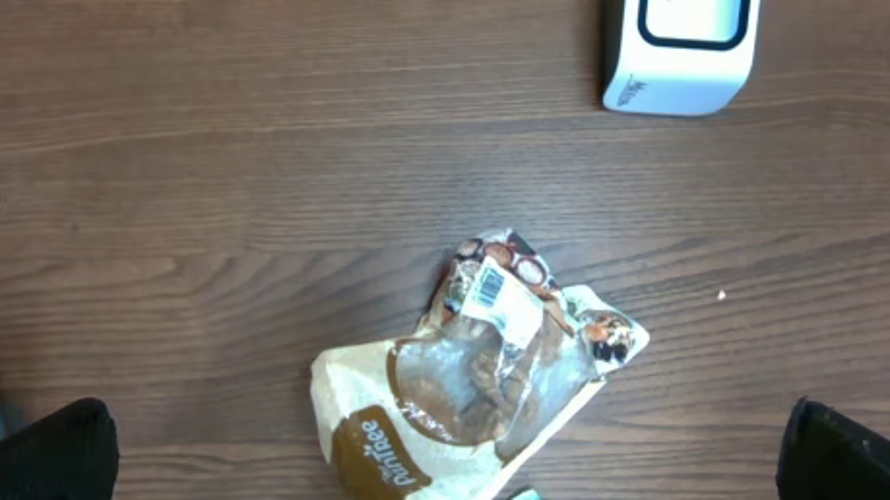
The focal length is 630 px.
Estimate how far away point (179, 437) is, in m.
0.411
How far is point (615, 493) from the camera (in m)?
0.414
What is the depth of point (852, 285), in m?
0.448
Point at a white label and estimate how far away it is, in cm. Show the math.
Pixel: (499, 303)
Opposite edges: (473, 282), (539, 327)
Apparent size = √((539 − 473)² + (327 − 282)²) = 80 px
Physical size ≈ 5.2 cm
Depth = focal length × physical size / apparent size = 630 × 5.2 / 80 = 41.0 cm
